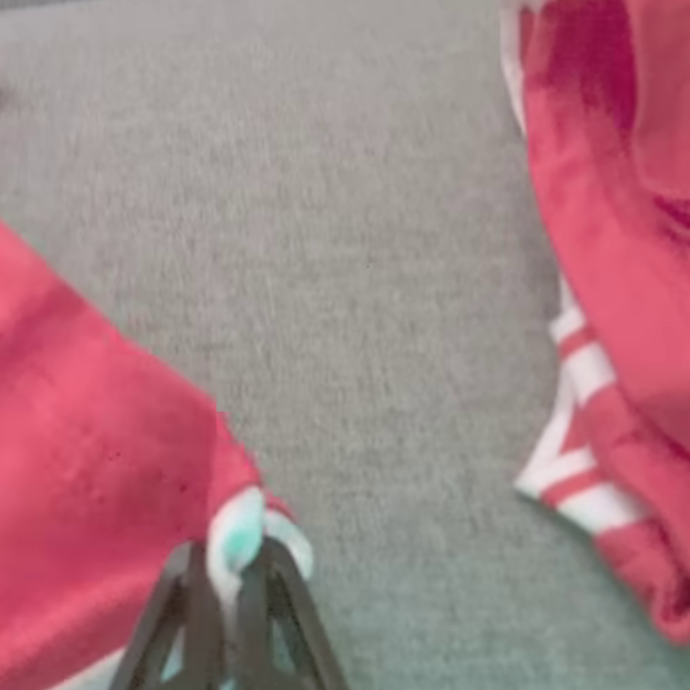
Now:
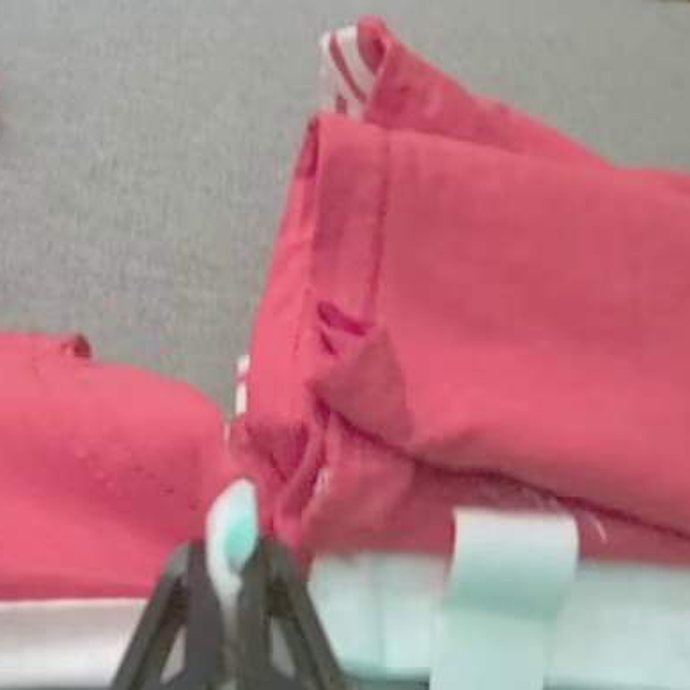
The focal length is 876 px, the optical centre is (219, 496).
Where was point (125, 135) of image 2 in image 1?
[237, 115]
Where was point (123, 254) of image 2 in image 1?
[293, 238]
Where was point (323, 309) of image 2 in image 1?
out of view
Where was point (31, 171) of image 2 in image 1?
[132, 167]
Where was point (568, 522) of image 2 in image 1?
out of view
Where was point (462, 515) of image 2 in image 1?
out of view
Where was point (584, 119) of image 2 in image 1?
out of view
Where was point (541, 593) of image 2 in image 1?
out of view
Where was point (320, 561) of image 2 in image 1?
out of view
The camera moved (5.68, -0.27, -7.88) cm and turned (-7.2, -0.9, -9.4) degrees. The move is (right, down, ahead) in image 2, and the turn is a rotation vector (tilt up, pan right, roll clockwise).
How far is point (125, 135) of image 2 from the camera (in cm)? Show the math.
Same point in image 1: (237, 115)
Lens distortion: small
Corrected for the turn = (237, 115) rotated by (7.2, 0.9, 9.4) degrees = (328, -14)
Shift in x = 328 - 125 = 203 px
Pixels from centre = 328 - 219 = 109 px
Depth = (focal length * move right - pixels from centre * move ahead) / shift = (876 * 5.68 - 109 * (-7.88)) / 203 = (4975.68 - (-858.92)) / 203 = 5834.6 / 203 = 28.7 cm
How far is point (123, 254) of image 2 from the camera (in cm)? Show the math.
Same point in image 1: (293, 238)
Lens distortion: small
Corrected for the turn = (293, 238) rotated by (7.2, 0.9, 9.4) degrees = (363, 131)
Shift in x = 363 - 123 = 240 px
Pixels from centre = 363 - 219 = 144 px
Depth = (focal length * move right - pixels from centre * move ahead) / shift = (876 * 5.68 - 144 * (-7.88)) / 240 = (4975.68 - (-1134.72)) / 240 = 6110.4 / 240 = 25.5 cm
